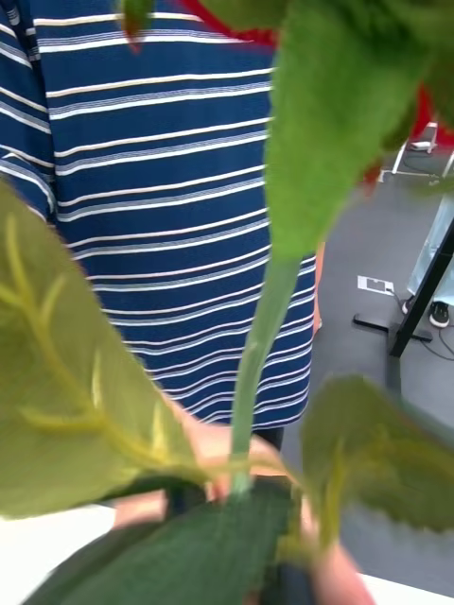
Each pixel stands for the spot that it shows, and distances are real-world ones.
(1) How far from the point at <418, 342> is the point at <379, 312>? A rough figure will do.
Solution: 0.3 meters.
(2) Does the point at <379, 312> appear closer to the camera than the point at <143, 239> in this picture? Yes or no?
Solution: No.
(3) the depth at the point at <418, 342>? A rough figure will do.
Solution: 1.9 meters.
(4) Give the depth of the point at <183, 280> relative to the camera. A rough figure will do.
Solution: 0.5 meters.
